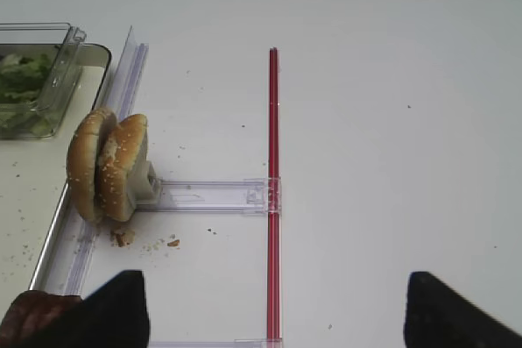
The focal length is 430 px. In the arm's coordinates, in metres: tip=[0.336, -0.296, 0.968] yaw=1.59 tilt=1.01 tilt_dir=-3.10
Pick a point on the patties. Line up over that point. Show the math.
Patties: at (30, 317)
Going straight down, the gripper lands: below the picture
Gap right in the picture ≈ -0.156 m
Gap up in the picture ≈ 0.048 m
Picture right, in the arm's axes = (cos(yaw), sin(yaw)) = (cos(1.59), sin(1.59)) = (-0.019, 1.000)
Picture up, in the arm's axes = (-sin(yaw), cos(yaw)) = (-1.000, -0.019)
Move = gap right × picture right + gap up × picture up = -0.156 × (-0.019, 1.000) + 0.048 × (-1.000, -0.019) = (-0.045, -0.157) m
New position = tip + move = (0.336, -0.296) + (-0.045, -0.157) = (0.291, -0.453) m
Length of the move = √((-0.045)² + (-0.157)²) = 0.163 m
Lined up to begin with (within 0.02 m)? 0.163 ≥ 0.02, so no
